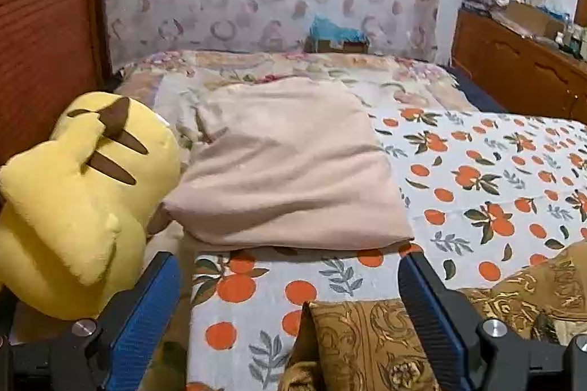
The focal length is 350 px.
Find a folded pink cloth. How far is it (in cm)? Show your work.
Position in the image: (292, 169)
Edges: (189, 164), (389, 164)
Span in the image = 389 - 189 = 200 px
Physical span: about 16.3 cm
Depth = focal length * physical span / span in the image = 350 * 16.3 / 200 = 28.5 cm
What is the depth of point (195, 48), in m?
1.983
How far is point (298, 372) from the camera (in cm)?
15.0
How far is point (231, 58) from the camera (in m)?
1.250
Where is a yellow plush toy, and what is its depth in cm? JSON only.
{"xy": [83, 197], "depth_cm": 36.2}
